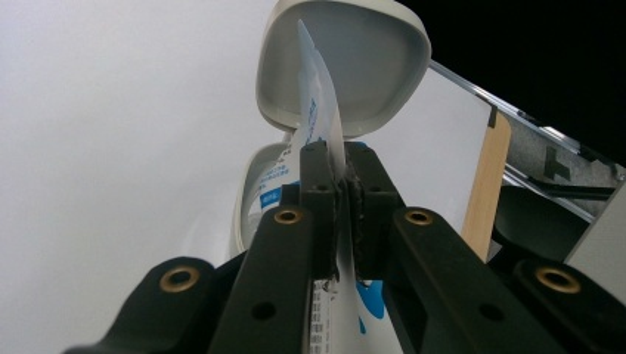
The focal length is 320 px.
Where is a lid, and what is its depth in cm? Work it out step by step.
Position in the image: (368, 33)
Endpoints: (259, 68), (425, 68)
Apparent span = 425 - 259 = 166 px
Physical span ≈ 7.6 cm
Distance = focal length · physical span / apparent span = 320 · 7.6 / 166 = 14.7 cm
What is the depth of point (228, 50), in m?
0.335
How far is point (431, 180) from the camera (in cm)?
33.0
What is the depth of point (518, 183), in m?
1.299
